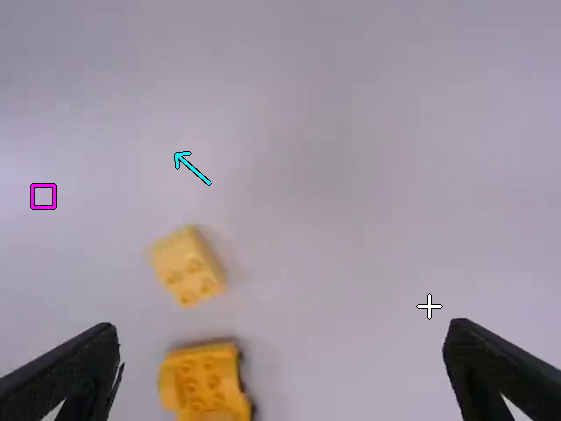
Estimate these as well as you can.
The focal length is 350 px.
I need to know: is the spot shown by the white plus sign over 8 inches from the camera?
Yes.
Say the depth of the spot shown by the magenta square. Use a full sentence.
From the viewpoint of this photo, the spot shown by the magenta square is 9.2 inches away.
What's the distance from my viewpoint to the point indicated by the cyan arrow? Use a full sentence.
Relative to the camera, the point indicated by the cyan arrow sits at a depth of 9.0 inches.
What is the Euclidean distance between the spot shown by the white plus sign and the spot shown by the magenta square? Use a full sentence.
The spot shown by the magenta square lies at a distance from the spot shown by the white plus sign of about 11.4 inches.
